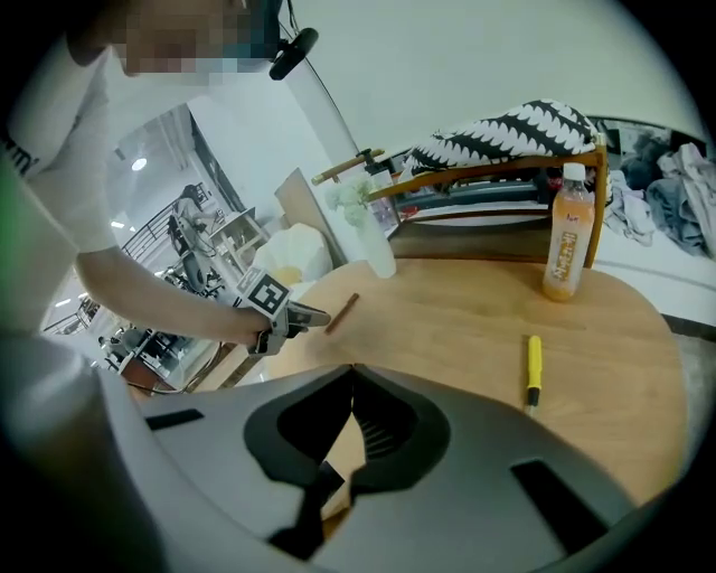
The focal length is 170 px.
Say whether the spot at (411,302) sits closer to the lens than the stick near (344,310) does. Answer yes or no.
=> Yes.
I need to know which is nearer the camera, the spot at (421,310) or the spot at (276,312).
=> The spot at (276,312).
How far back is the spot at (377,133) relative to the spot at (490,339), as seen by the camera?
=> ~0.509 m.
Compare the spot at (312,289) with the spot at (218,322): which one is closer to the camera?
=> The spot at (218,322).
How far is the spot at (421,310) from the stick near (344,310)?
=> ~0.206 m.
